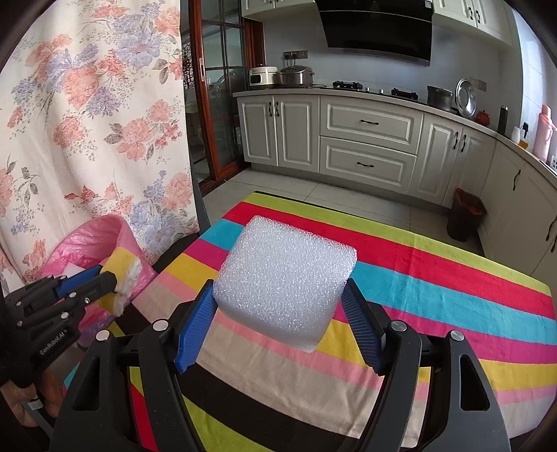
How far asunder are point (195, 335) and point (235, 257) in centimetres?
5.1

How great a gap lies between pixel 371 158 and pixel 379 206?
1.198 ft

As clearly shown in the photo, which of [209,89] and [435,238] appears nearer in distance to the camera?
[435,238]

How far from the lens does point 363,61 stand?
133.4 centimetres

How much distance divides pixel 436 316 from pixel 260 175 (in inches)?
74.99

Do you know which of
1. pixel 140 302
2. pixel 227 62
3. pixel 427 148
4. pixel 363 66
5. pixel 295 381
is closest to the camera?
pixel 295 381

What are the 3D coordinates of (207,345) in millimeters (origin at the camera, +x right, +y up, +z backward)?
(-88, -141, -224)

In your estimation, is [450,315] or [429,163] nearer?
[450,315]

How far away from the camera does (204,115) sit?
1.573 meters

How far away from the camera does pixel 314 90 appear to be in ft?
4.238

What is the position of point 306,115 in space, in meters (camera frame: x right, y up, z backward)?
(0.205, 0.862, -1.446)

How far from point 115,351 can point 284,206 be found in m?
0.401

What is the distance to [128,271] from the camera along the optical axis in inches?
6.67

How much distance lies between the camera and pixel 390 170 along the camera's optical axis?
1.367 meters

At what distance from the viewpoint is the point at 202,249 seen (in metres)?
0.357

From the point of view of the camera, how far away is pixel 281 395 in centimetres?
17.5

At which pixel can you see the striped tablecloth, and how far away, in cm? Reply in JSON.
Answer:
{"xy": [435, 278], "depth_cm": 26.6}

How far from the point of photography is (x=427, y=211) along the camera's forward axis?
4.586 feet
